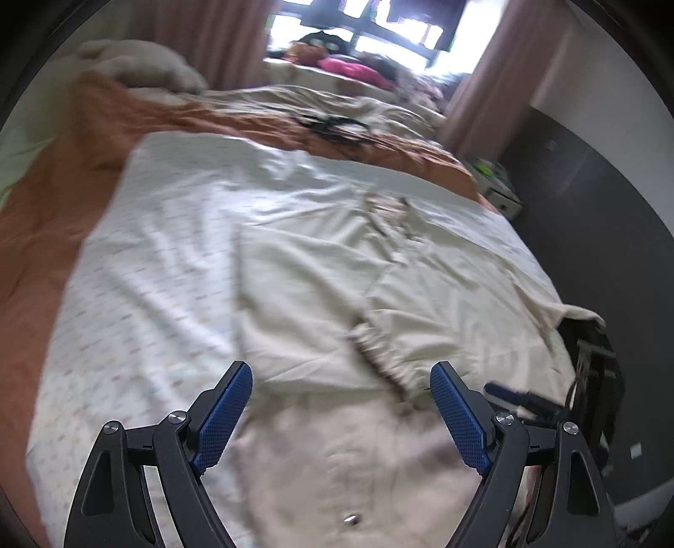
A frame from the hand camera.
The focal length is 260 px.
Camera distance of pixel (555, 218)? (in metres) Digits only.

1.258

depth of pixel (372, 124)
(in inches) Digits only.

33.3

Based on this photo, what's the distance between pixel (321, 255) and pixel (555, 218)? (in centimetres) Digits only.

177.5

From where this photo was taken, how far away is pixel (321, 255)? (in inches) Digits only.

16.9

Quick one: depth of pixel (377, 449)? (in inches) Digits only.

10.0

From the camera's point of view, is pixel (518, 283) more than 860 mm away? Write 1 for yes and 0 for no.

0

